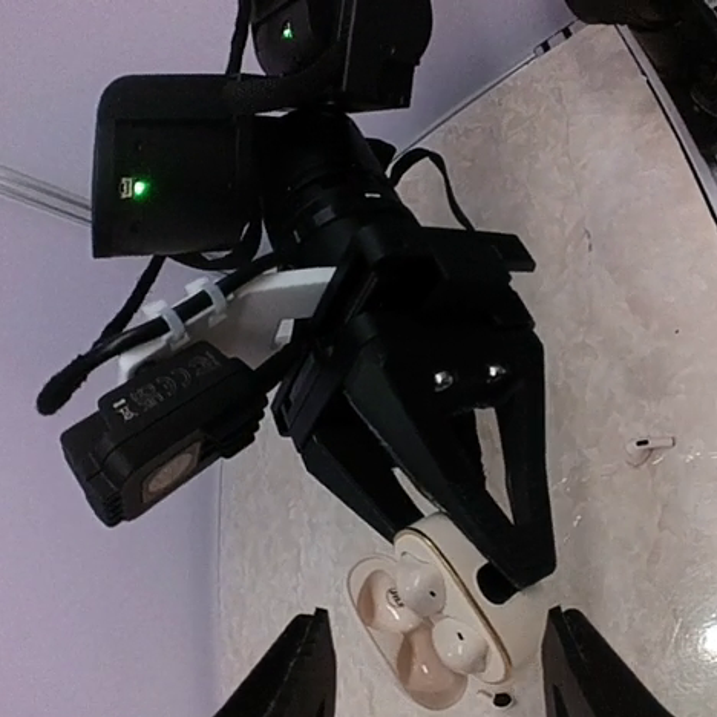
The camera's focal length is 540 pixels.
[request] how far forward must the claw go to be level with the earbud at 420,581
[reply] 3.9 centimetres from the fingertips.
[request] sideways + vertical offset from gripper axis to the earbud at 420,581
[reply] It's 0.4 centimetres to the left and 2.8 centimetres down.
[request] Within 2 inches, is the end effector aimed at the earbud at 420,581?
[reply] Yes
